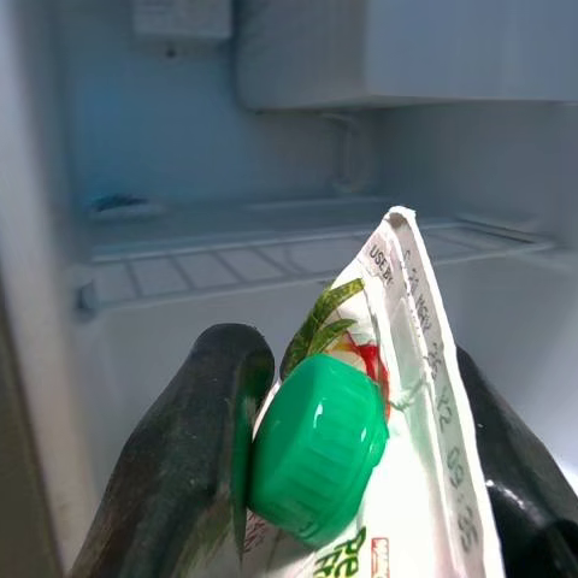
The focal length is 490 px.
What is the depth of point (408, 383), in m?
0.077
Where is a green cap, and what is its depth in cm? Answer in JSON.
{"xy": [318, 444], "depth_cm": 6.9}
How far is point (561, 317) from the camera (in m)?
0.378
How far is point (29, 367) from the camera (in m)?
0.152
